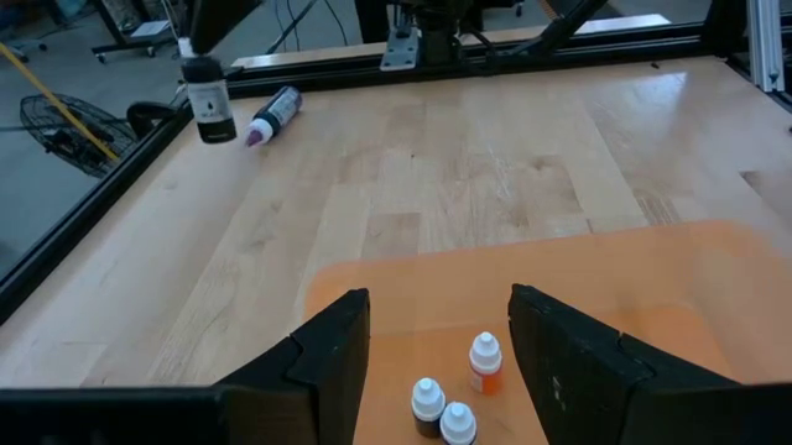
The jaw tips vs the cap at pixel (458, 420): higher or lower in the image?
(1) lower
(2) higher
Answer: 2
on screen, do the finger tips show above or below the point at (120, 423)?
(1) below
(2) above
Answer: 2
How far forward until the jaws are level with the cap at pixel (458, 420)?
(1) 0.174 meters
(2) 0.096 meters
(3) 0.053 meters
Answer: 3
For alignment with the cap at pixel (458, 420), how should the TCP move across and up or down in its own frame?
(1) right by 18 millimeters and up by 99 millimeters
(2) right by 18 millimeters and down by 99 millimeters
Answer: 2
